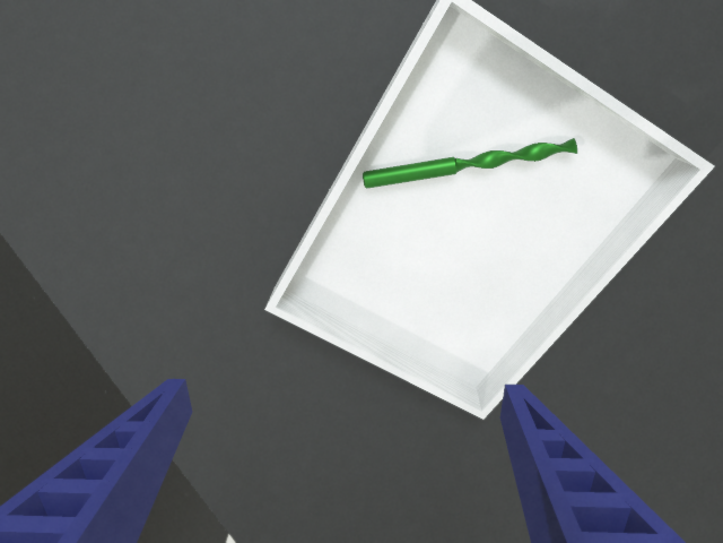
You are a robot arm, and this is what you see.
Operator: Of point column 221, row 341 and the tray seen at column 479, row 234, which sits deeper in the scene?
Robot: point column 221, row 341
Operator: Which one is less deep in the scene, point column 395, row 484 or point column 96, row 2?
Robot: point column 96, row 2
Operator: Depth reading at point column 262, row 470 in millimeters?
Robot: roughly 297 millimeters
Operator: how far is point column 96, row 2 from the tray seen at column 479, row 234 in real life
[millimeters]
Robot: roughly 179 millimeters
